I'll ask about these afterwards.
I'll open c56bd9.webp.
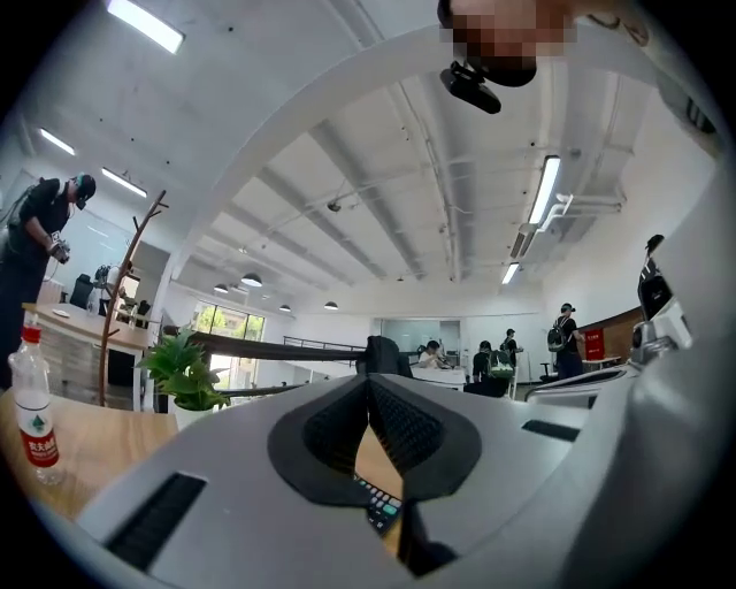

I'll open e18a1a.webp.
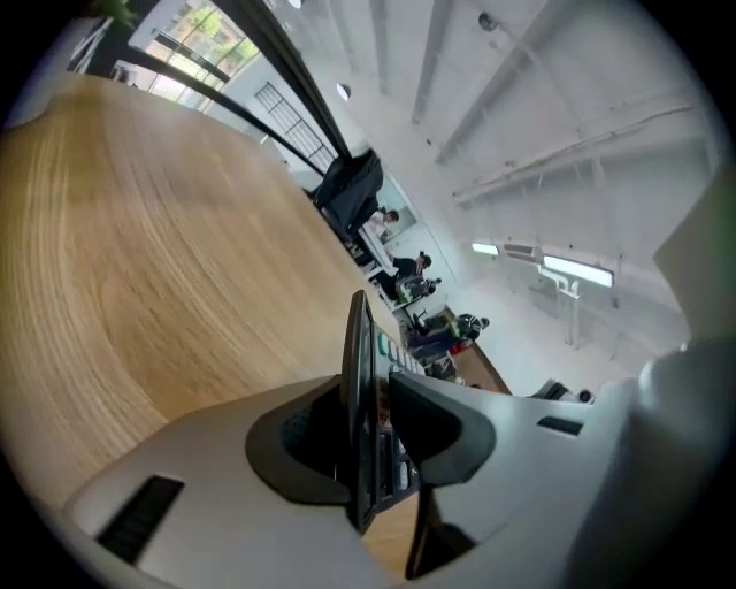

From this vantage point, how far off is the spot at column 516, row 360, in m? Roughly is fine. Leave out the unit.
2.6

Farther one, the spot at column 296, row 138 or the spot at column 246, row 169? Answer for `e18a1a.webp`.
spot at column 296, row 138

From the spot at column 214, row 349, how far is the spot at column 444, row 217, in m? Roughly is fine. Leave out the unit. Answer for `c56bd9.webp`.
3.4

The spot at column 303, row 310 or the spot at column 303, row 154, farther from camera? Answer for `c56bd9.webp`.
spot at column 303, row 310

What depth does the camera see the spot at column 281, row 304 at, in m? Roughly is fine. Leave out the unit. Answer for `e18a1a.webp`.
0.2

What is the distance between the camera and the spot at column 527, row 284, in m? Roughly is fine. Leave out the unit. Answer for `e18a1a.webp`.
3.2

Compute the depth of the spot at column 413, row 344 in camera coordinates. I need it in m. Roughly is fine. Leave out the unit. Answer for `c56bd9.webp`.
5.8

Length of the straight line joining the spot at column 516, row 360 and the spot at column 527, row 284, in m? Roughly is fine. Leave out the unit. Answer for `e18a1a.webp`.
1.8

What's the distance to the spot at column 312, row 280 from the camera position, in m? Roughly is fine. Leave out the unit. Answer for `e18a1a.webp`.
0.3

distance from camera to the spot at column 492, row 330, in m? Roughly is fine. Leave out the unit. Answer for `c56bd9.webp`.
4.6

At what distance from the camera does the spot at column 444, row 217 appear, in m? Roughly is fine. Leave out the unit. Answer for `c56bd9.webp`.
2.9

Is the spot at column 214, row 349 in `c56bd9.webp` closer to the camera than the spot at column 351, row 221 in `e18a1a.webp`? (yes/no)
yes

